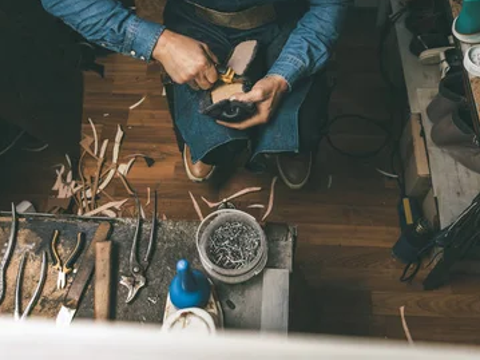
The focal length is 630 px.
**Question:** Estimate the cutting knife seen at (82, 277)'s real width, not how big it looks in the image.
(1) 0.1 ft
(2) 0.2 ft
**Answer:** 1

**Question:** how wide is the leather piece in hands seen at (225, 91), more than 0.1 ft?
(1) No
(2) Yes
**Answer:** 2

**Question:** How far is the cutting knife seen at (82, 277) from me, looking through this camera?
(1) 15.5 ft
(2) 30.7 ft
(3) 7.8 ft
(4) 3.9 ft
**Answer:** 4

